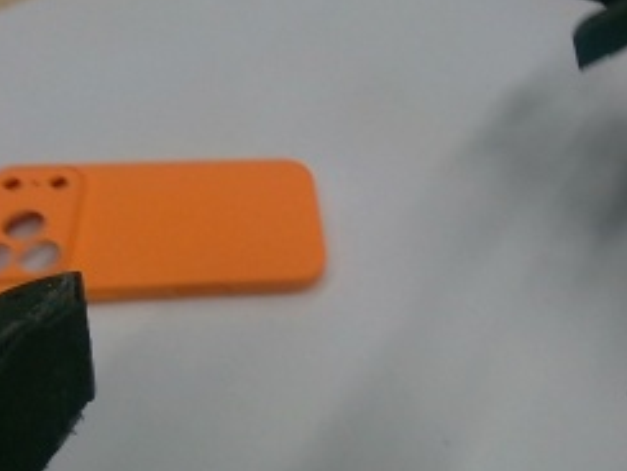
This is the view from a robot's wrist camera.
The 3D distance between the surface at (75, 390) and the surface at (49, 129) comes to 10 in.
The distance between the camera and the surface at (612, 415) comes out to 8 in.
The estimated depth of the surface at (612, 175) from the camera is 12 in.
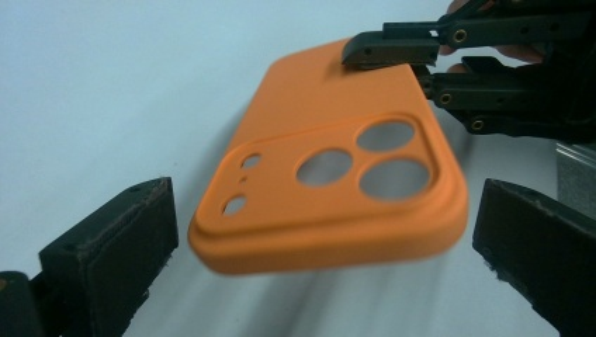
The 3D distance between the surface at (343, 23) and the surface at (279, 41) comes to 3 in.
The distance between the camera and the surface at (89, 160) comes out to 8 in.
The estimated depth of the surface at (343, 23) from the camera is 12 in.
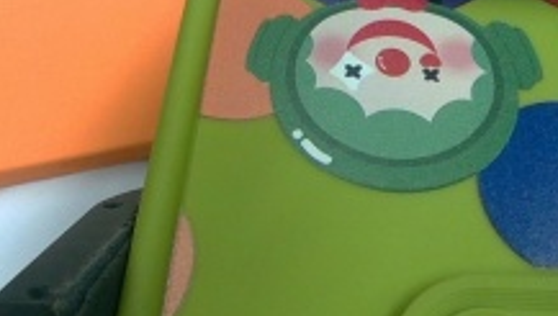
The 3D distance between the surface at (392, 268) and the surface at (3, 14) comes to 8 in.
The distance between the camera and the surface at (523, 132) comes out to 3 in.
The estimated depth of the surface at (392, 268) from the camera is 3 in.
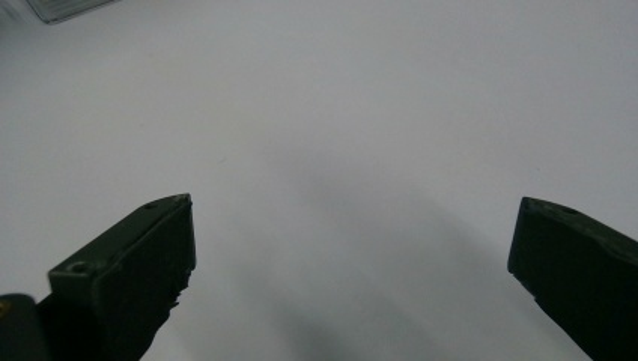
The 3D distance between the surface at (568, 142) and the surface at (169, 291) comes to 8 in.
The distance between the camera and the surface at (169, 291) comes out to 3 in.
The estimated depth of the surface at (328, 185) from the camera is 7 in.
